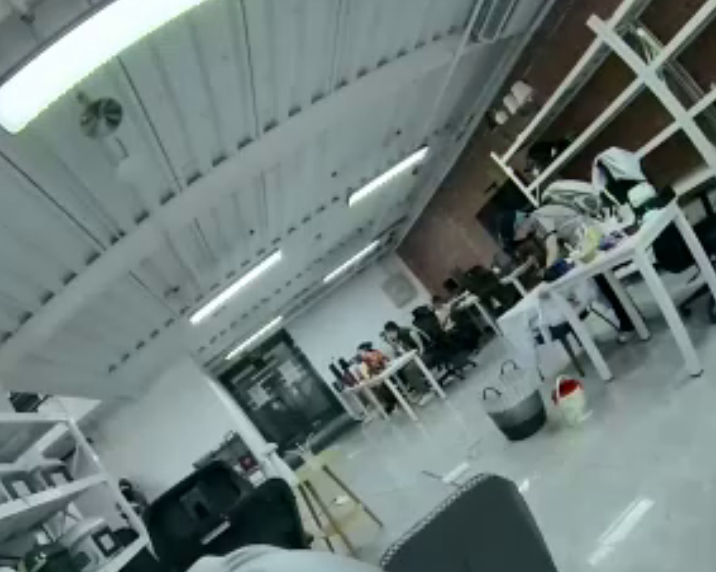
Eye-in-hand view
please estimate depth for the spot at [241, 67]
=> About 243.4 cm
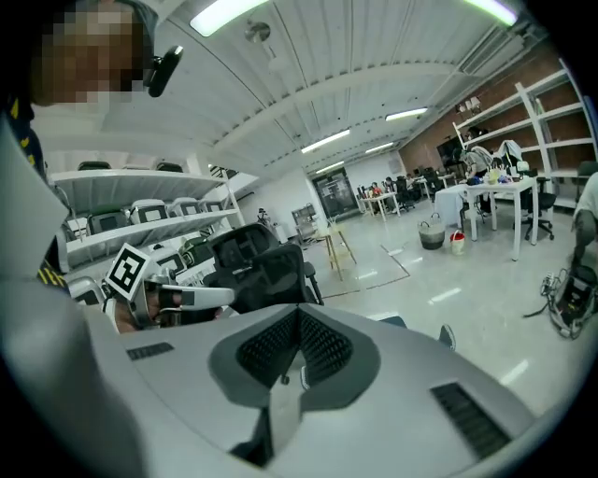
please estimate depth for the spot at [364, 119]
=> About 296.8 cm
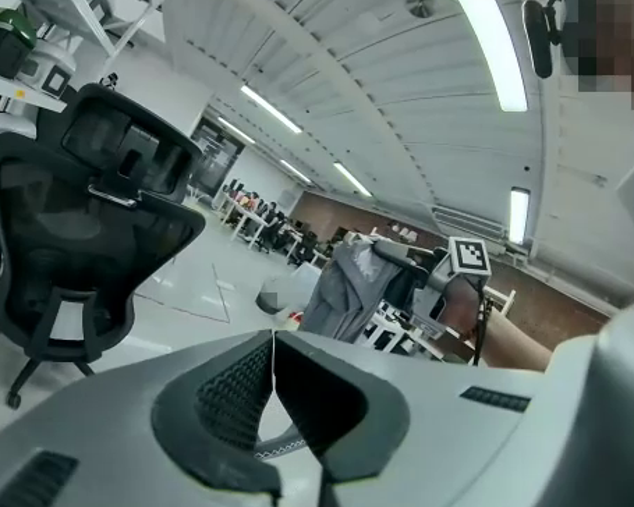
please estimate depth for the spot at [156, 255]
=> About 46.8 cm
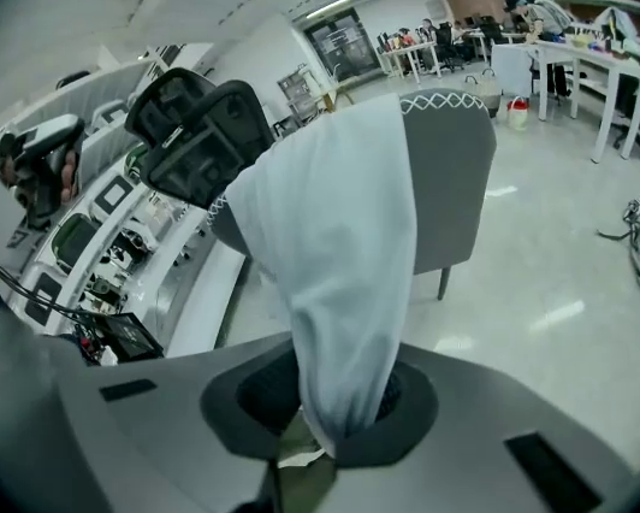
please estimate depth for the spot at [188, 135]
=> About 41.4 cm
